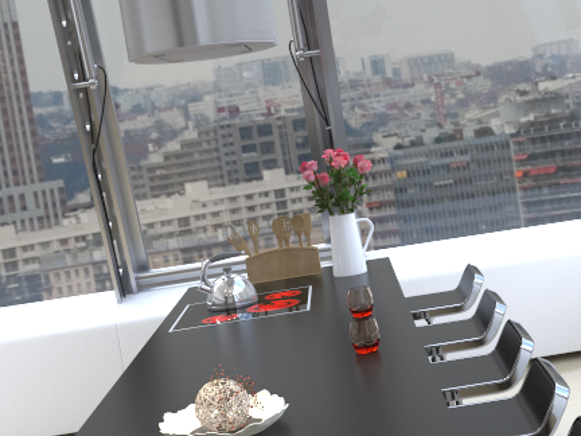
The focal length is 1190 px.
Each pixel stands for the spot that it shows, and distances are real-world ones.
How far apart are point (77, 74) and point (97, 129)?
327 mm

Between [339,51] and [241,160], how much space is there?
864 millimetres

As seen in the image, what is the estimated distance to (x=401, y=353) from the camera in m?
3.73

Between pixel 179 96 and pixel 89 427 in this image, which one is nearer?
pixel 89 427

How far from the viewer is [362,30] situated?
6.76 m

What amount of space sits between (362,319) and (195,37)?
1.31 m

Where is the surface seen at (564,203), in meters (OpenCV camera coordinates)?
(1.67, -0.08, 7.16)

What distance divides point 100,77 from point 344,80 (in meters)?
1.36

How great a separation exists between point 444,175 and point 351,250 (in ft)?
5.57

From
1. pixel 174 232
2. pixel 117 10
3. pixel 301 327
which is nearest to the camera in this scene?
pixel 301 327

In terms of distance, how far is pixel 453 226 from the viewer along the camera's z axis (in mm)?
7205

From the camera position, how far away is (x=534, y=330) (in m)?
6.74

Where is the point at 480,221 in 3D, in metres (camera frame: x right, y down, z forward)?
(1.16, 0.02, 7.19)

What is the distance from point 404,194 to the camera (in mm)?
7126

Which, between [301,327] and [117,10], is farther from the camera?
[117,10]

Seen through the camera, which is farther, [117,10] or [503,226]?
[503,226]

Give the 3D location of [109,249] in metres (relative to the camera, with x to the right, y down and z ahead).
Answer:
(-1.01, 0.18, 6.92)

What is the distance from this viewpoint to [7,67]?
683 centimetres

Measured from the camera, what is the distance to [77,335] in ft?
22.4

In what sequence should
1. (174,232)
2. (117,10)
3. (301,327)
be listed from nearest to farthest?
(301,327), (117,10), (174,232)

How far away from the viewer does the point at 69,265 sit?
7.28 m

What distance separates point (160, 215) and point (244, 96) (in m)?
0.88

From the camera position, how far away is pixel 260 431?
308 centimetres
